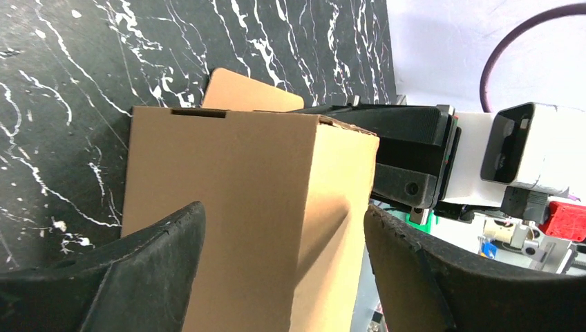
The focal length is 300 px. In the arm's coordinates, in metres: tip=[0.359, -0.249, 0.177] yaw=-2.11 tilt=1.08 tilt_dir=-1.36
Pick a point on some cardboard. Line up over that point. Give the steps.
Cardboard: pixel (275, 169)
Going straight down, the gripper lands at: (148, 169)
Offset right in the image ≈ -0.013 m, after correcting for the viewing angle (in raw pixels, the point is right of the landing spot)
Offset up in the image ≈ 0.021 m
Image right, in the arm's axes = (cos(yaw), sin(yaw)) = (cos(-2.11), sin(-2.11)) = (-0.513, -0.858)
Image up, in the arm's axes = (-sin(yaw), cos(yaw)) = (0.858, -0.513)
Move = offset right × image right + offset up × image up = -0.013 × (-0.513, -0.858) + 0.021 × (0.858, -0.513) = (0.025, 0.000) m
New position = tip + move = (0.359, -0.249) + (0.025, 0.000) = (0.384, -0.249) m
Length of the move = √(0.025² + 0.000²) = 0.025 m
Lined up before moving (within 0.02 m)? 0.025 ≥ 0.02, so no
